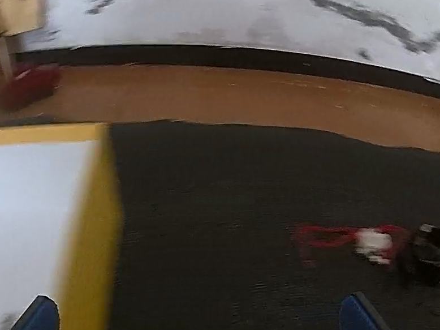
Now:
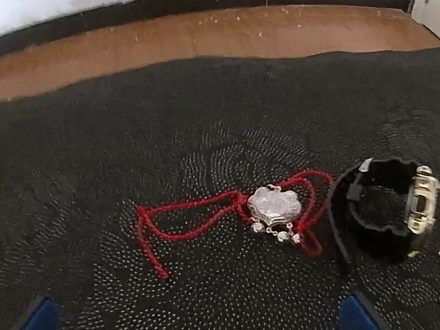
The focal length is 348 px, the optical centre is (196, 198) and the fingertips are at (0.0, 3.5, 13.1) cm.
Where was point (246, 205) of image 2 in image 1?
[356, 237]
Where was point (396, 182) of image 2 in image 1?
out of view
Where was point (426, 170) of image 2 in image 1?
out of view
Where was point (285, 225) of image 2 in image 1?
[379, 252]
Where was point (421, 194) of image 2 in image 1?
out of view
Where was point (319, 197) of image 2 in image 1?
[397, 240]
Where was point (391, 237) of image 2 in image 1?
[432, 267]
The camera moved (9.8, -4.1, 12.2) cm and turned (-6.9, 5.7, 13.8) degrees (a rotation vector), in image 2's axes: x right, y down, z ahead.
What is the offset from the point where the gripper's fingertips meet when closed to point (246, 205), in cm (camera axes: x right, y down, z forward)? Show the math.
Match in image 1: (356, 237)
Lens distortion: too large to triangulate
Depth ≈ 21.9 cm
Right of the camera = (x - centre x) · depth / focal length = (246 - 196) · 21.9 / 348 = 3.1 cm
Down from the camera = (y - centre y) · depth / focal length = (205 - 198) · 21.9 / 348 = 0.4 cm
Offset = (right, down, depth) - fingertips = (3.1, 0.4, 21.9) - (0.0, 3.5, 13.1) = (3.1, -3.1, 8.8) cm
Between the fingers? no
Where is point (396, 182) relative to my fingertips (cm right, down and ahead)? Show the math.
Match in image 1: out of view, so can't triangulate
Depth ≈ 20.2 cm
Right of the camera ≈ 13.2 cm
Down from the camera ≈ -1.1 cm
Offset = (right, down, depth) - fingertips = (13.2, -1.1, 20.2) - (0.0, 3.5, 13.1) = (13.2, -4.6, 7.1) cm
Between the fingers? no
